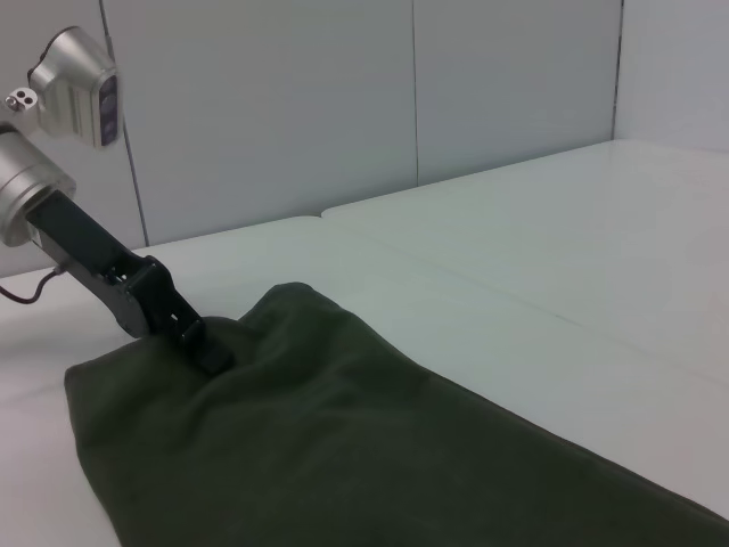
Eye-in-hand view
Q: Which of the shirt seen at column 343, row 446 and the point at column 482, row 99 is the camera farther from?
A: the point at column 482, row 99
Q: Straight-line distance, the point at column 333, row 368 to the point at column 590, row 198?
A: 0.504 m
Q: Range to the point at column 378, row 114?
A: 0.915 m
Q: the point at column 333, row 368 vs the point at column 412, row 80, which is further away
A: the point at column 412, row 80
Q: distance from camera to the point at column 320, row 299?
A: 0.597 m
